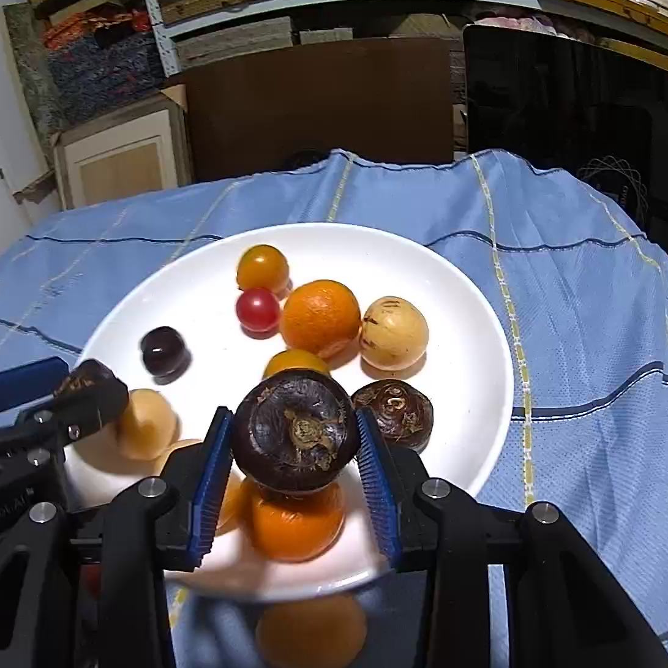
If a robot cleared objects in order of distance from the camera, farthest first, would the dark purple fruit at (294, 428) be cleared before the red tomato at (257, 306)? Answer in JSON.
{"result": "no"}
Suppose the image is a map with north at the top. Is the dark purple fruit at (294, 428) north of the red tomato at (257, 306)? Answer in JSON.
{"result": "no"}
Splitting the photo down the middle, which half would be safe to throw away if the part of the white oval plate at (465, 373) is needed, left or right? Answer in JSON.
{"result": "left"}
